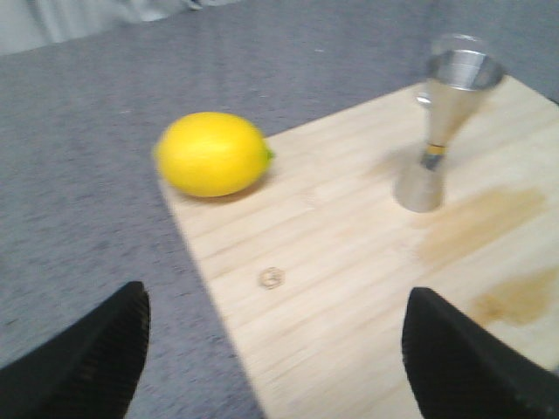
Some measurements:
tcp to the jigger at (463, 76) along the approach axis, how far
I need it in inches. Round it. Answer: 8
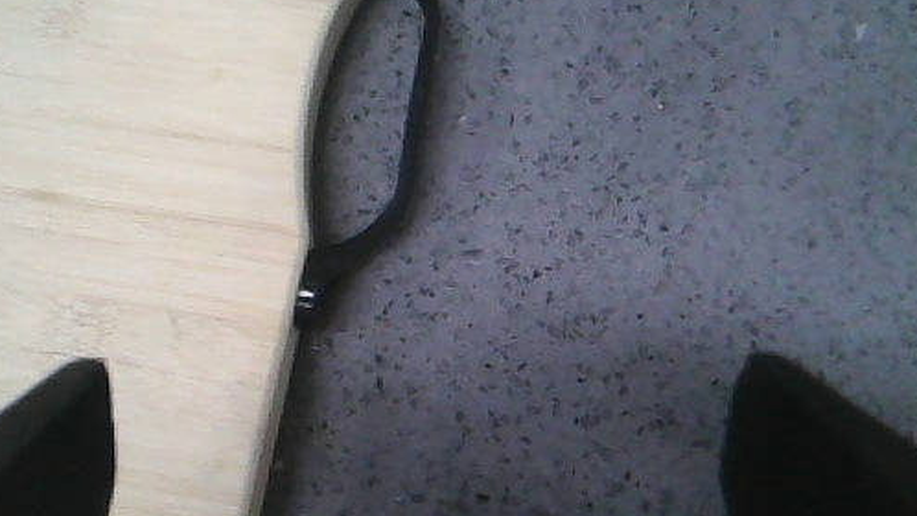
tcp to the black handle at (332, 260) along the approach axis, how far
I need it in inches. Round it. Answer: 3
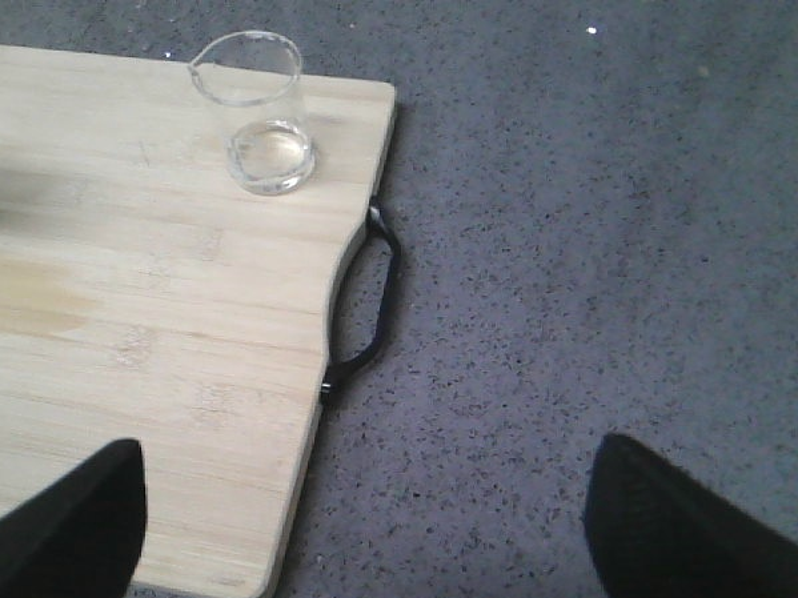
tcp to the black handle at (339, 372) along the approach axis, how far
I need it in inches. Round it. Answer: 6
